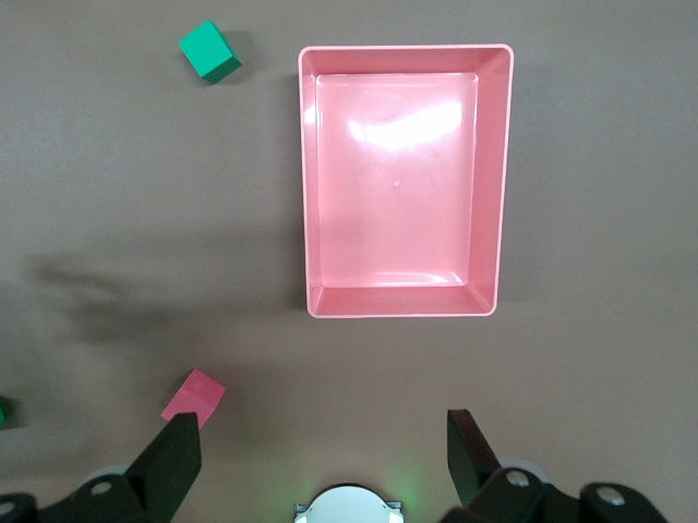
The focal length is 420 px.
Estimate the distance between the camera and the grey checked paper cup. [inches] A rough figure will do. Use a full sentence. This photo doesn't show any grey checked paper cup.
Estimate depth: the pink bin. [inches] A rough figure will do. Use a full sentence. The pink bin has a depth from the camera of 20 in.
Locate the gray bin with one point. I don't see the gray bin anywhere in the frame.
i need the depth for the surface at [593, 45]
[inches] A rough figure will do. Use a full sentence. The picture puts the surface at [593, 45] at a depth of 22 in.
